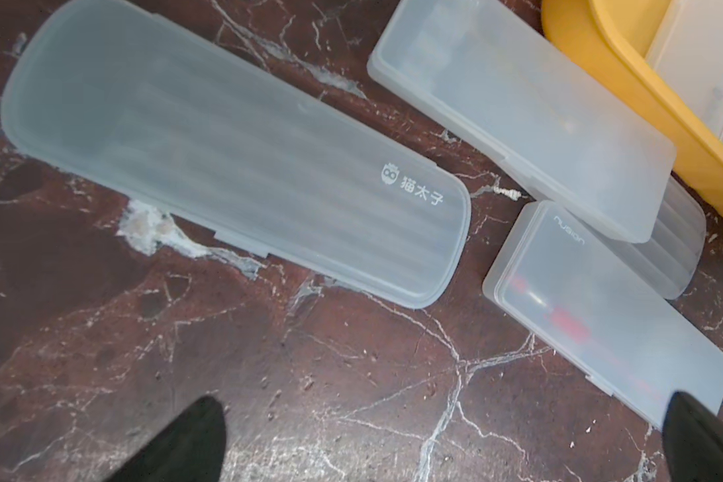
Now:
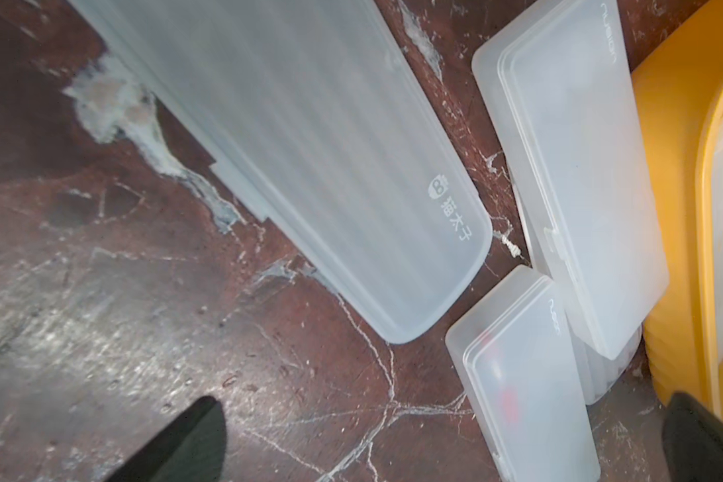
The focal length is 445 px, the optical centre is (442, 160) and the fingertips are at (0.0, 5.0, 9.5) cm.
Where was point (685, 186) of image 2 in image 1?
[619, 61]
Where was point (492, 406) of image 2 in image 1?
[549, 332]
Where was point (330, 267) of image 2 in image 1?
[339, 272]
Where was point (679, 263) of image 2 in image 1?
[676, 129]
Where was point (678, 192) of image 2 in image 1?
[623, 69]
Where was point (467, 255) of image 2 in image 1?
[452, 214]
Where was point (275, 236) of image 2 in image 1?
[291, 267]
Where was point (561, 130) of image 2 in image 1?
[463, 82]
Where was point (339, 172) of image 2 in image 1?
[314, 201]
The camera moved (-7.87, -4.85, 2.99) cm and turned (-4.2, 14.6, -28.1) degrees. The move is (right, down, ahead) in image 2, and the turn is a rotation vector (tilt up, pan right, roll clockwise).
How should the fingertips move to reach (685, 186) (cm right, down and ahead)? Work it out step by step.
In image 1: (619, 61)
Lens distortion: small
Without the rotation = (619, 61) rotated by (4.2, -14.6, 28.1) degrees = (534, 100)
Parallax in x = 534 - 685 = -151 px
Pixels from centre = 534 - 442 = 92 px
Depth = (focal length · move right - pixels from centre · move ahead) / parallax = (445 · (-7.87) - 92 · 2.99) / (-151) = (-3502.15 - 275.08) / (-151) = -3777.23 / (-151) = 25.0 cm
Right of the camera = (x - centre x) · depth / focal length = (685 - 442) · 25.0 / 445 = 13.7 cm
Down from the camera = (y - centre y) · depth / focal length = (186 - 160) · 25.0 / 445 = 1.5 cm
Offset = (right, down, depth) - fingertips = (13.7, 1.5, 25.0) - (0.0, 5.0, 9.5) = (13.7, -3.5, 15.5) cm
Would closing now pinch that exact spot? no
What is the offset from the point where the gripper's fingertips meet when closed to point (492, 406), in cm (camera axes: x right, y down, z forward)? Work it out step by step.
In image 1: (549, 332)
Lens distortion: small
Without the rotation = (549, 332) rotated by (4.2, -14.6, 28.1) degrees = (354, 298)
Parallax in x = 354 - 492 = -138 px
Pixels from centre = 354 - 442 = -88 px
Depth = (focal length · move right - pixels from centre · move ahead) / parallax = (445 · (-7.87) - (-88) · 2.99) / (-138) = (-3502.15 - (-263.12)) / (-138) = -3239.03 / (-138) = 23.5 cm
Right of the camera ≈ 2.6 cm
Down from the camera ≈ 12.2 cm
Offset = (right, down, depth) - fingertips = (2.6, 12.2, 23.5) - (0.0, 5.0, 9.5) = (2.6, 7.2, 14.0) cm
Would closing now pinch that exact spot? no
